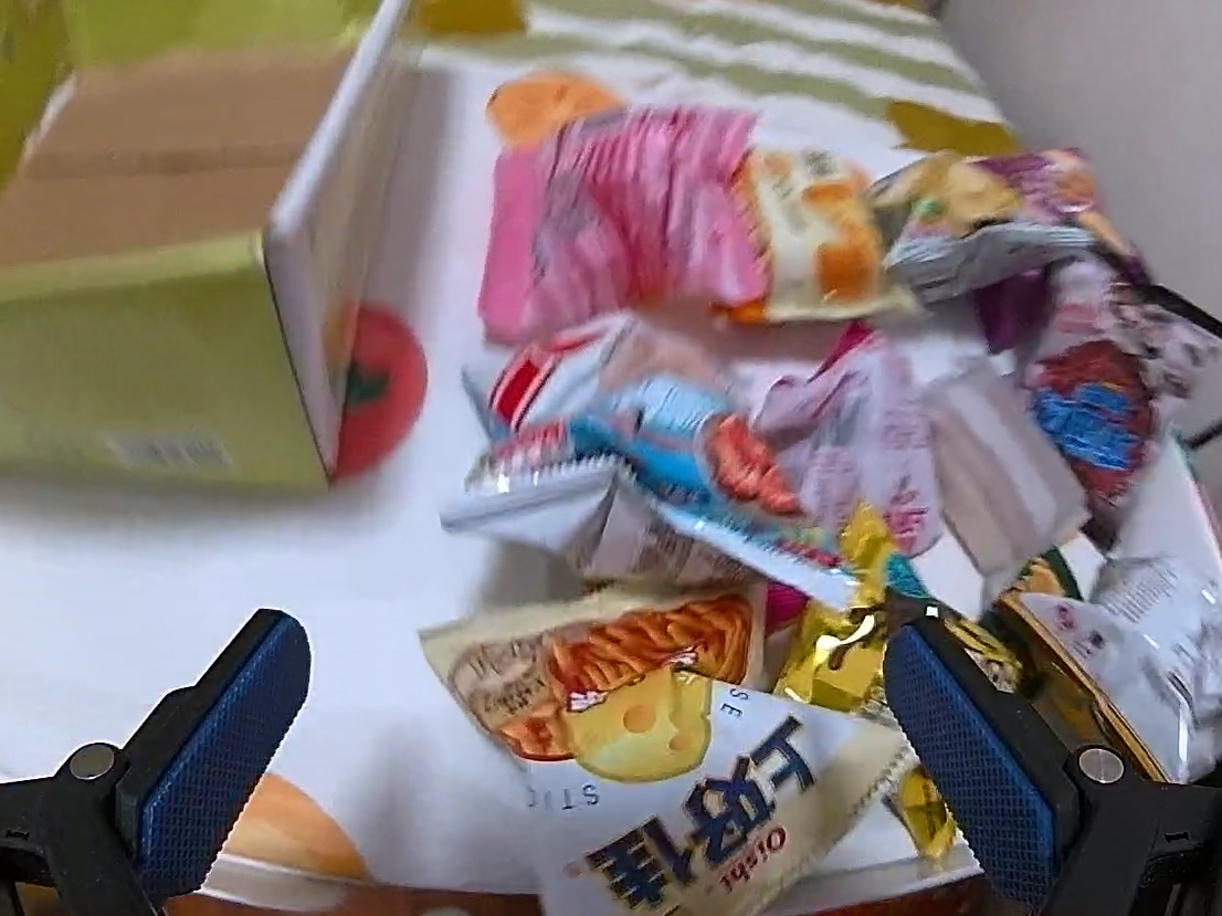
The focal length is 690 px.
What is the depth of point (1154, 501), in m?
0.26
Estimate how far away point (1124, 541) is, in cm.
27.3
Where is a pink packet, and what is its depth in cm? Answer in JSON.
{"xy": [621, 210], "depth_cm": 24.8}
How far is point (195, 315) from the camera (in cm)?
13.6
